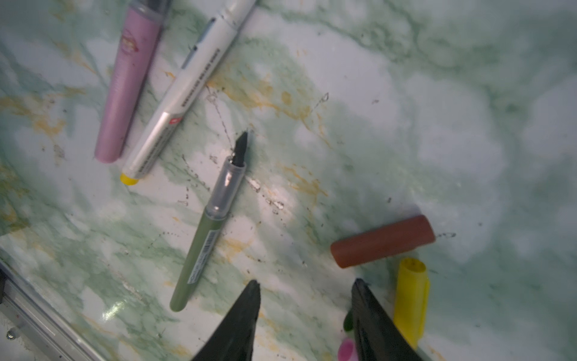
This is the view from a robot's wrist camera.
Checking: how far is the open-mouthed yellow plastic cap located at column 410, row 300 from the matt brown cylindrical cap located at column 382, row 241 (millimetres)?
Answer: 27 millimetres
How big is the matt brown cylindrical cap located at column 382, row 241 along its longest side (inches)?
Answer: 1.7 inches
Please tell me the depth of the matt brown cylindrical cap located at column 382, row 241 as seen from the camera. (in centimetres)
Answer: 8.8 centimetres
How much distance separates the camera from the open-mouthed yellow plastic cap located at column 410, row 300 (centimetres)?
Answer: 8.8 centimetres
